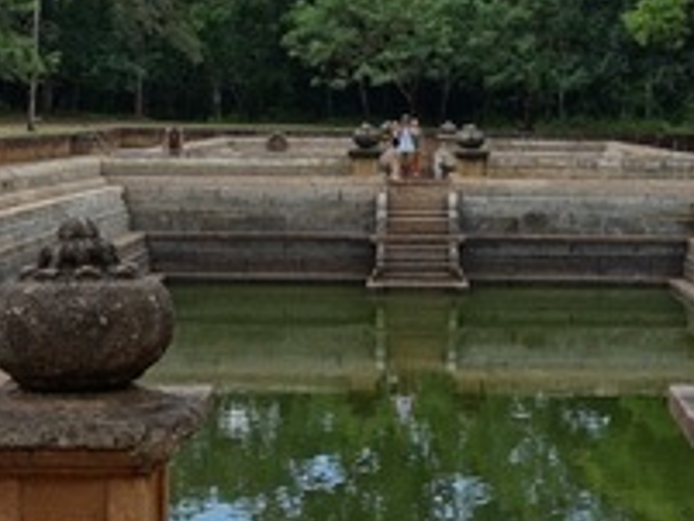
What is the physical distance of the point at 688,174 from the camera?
26.4m

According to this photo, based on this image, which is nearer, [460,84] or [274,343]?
[274,343]

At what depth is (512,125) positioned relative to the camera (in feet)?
182

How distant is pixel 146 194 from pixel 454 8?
27944 mm

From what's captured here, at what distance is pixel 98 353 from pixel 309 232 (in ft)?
64.4

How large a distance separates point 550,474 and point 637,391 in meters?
3.55

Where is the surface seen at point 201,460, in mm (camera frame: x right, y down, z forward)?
(-1024, 1420, 12039)

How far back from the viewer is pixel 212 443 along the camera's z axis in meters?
12.7

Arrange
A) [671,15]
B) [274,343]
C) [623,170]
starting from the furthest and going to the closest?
[671,15] → [623,170] → [274,343]

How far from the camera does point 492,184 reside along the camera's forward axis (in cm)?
2561

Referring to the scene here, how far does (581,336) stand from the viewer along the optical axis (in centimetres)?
1885

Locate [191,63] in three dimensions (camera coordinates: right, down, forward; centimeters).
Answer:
(-513, -653, 5674)

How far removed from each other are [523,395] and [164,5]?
38.9m

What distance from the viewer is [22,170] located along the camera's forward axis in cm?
2288

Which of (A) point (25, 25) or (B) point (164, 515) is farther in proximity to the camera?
(A) point (25, 25)

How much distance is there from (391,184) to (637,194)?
3668 millimetres

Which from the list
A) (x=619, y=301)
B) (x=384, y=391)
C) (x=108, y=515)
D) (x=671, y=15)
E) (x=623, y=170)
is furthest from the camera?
(x=671, y=15)

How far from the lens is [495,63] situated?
5158 centimetres

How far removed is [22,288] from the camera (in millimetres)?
4931

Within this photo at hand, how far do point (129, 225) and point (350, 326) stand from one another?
6.22m

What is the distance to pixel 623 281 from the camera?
77.8 ft

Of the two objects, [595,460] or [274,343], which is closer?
[595,460]

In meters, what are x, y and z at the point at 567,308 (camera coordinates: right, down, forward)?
(2.81, 0.61, 21.35)
